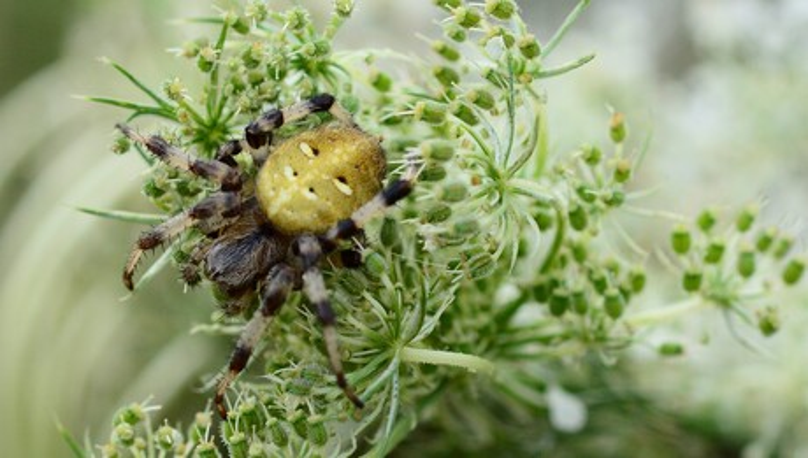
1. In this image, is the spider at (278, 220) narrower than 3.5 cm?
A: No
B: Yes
B
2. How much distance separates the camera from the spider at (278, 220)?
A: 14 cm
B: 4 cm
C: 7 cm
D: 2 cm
A
